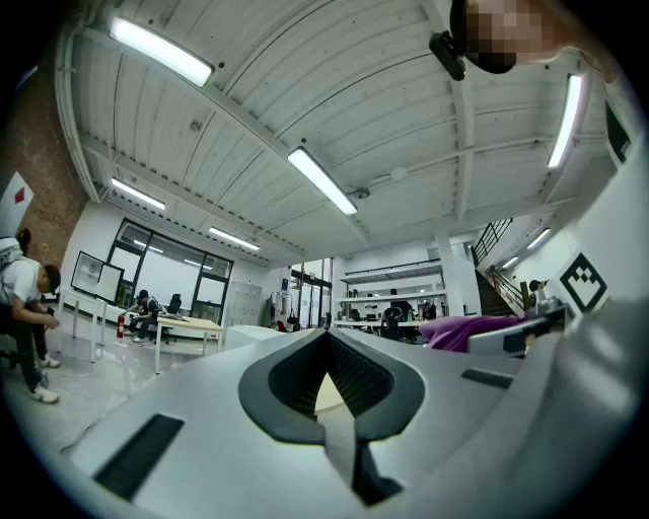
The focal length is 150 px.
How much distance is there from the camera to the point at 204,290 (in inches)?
152.47

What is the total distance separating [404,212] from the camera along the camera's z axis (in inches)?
102.94

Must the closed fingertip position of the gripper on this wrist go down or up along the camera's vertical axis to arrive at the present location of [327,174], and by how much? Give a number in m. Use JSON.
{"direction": "up", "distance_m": 0.943}

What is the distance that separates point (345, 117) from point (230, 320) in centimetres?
496.2

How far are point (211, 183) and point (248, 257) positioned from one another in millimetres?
3247

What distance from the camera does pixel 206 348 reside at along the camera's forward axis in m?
2.786

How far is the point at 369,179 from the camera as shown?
6.568 ft

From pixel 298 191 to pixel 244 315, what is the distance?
3830 mm

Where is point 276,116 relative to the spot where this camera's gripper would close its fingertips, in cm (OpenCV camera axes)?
(-51.6, -151.1, 111.4)

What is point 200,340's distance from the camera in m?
3.268

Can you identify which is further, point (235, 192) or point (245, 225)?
point (245, 225)

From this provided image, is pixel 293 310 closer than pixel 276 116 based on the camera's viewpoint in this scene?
No

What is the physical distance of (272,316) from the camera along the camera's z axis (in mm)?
4927

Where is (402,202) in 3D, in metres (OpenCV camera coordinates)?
(1.308, -0.911, 2.368)

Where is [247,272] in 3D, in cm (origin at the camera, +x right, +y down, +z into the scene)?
(-269.5, 58.0, 500.0)

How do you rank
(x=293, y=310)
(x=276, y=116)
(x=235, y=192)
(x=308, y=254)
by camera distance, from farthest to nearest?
(x=293, y=310), (x=308, y=254), (x=235, y=192), (x=276, y=116)

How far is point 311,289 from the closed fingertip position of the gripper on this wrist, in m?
6.212

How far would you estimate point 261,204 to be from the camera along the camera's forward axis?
101.75 inches

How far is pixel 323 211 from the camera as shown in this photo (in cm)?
275.7

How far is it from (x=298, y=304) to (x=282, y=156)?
5413 mm

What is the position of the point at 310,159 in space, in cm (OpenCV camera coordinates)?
(-14.2, -95.3, 136.9)

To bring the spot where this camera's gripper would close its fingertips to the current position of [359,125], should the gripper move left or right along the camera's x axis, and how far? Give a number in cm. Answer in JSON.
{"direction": "right", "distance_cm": 35.3}

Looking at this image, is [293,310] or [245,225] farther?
[293,310]

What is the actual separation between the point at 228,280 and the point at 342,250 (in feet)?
12.510

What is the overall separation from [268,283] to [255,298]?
116.1 cm

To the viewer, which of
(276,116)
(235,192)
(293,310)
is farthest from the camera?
(293,310)

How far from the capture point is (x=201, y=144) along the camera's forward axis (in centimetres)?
139.4
